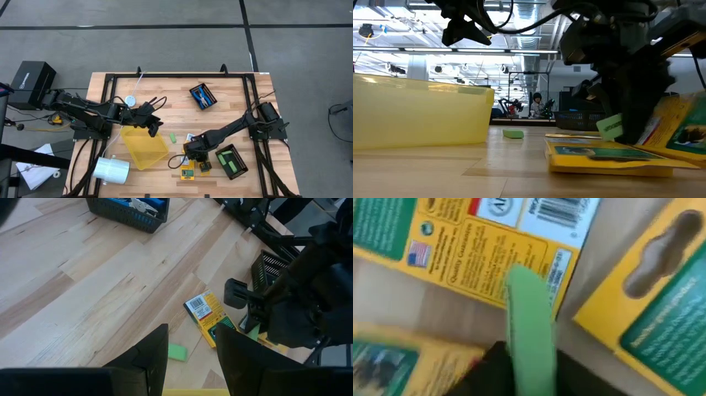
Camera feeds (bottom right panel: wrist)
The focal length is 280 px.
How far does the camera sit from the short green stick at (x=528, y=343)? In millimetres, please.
I'd estimate 84 millimetres.

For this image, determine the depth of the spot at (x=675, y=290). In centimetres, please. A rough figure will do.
Estimated at 10 centimetres.

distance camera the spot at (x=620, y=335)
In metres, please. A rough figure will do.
About 0.10 metres.

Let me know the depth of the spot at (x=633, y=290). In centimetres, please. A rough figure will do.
I'd say 10 centimetres.

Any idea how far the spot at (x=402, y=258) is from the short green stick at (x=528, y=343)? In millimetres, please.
Approximately 60 millimetres.

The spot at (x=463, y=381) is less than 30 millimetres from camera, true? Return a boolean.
false

